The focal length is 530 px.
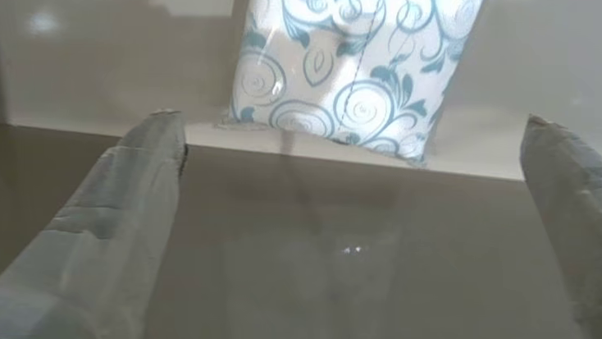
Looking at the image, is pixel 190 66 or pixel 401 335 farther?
pixel 190 66

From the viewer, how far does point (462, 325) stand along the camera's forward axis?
20.8cm

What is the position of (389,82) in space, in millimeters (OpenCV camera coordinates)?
(41, -40, 241)

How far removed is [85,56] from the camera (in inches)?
10.74

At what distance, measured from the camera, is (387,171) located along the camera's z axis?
29.8 centimetres

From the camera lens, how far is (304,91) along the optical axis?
9.54 inches

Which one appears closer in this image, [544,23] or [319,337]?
[319,337]

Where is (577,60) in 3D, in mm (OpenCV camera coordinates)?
(148, -58, 280)

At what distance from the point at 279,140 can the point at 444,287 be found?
12.2 centimetres

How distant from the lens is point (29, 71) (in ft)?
0.906

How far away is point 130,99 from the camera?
0.285 meters

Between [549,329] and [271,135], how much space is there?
165 mm

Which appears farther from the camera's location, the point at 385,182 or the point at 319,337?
the point at 385,182

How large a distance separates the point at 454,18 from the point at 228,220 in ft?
0.440

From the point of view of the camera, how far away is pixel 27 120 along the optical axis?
29.0cm

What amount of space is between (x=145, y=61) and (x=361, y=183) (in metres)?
0.130

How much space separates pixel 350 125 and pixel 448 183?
0.259 feet

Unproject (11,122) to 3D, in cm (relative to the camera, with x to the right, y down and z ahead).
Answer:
(-15.7, -2.5, 29.0)

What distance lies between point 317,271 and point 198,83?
0.397 feet

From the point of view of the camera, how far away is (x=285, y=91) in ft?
0.796

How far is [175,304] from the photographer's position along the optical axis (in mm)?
200
